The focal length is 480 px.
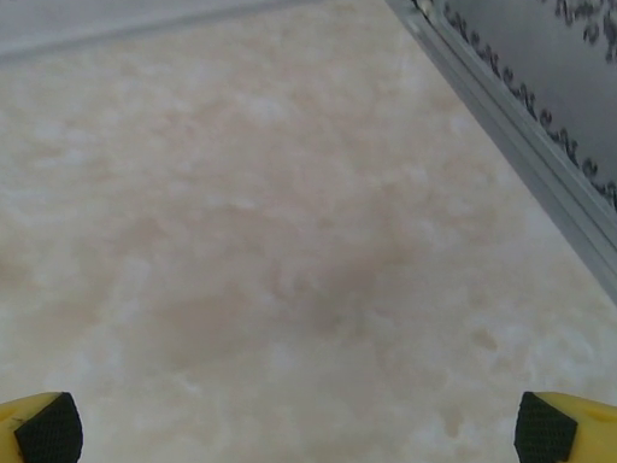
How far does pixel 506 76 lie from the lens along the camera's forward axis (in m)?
0.439

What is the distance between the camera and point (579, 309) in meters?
0.269

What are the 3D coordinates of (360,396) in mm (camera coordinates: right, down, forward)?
(27, 84, 242)

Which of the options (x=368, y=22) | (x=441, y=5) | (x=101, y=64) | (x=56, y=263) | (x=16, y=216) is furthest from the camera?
(x=441, y=5)

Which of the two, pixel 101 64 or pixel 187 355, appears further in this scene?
pixel 101 64

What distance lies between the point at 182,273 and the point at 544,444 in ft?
0.764

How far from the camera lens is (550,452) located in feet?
0.272

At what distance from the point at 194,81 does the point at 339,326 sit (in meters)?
0.243

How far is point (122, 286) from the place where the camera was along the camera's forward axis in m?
0.280

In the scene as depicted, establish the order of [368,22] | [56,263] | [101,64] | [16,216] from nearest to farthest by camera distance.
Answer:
[56,263]
[16,216]
[101,64]
[368,22]

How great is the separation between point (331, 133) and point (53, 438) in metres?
0.299

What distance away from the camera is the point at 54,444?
0.083 metres

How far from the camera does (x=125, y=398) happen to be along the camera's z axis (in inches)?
9.52

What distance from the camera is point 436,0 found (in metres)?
0.499

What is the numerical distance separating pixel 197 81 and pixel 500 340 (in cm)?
29.9

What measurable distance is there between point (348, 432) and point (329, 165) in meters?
0.177

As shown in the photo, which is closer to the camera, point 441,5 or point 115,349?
point 115,349

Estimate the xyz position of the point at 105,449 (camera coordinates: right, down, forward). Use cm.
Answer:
(-10.0, 10.7, 22.7)

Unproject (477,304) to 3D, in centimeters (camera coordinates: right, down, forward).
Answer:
(9.6, 4.2, 27.2)

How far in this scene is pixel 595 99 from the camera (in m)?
0.355

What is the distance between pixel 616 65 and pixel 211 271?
31.0cm

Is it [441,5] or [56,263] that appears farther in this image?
[441,5]

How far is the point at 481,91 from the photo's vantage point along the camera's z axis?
1.286 feet
